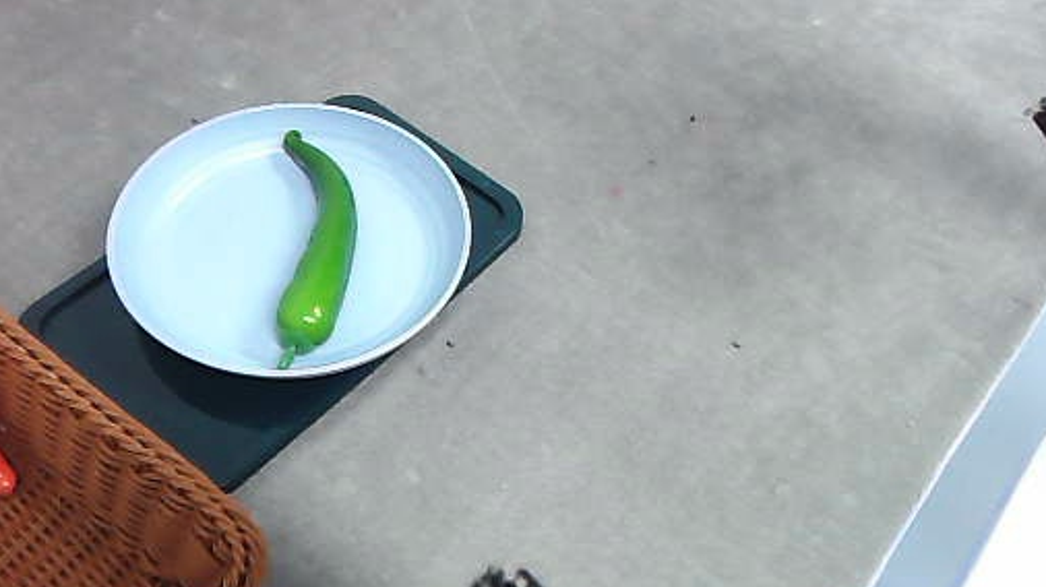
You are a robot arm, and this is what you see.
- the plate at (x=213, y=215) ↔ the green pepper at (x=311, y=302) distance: 109 mm
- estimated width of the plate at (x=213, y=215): 201 mm
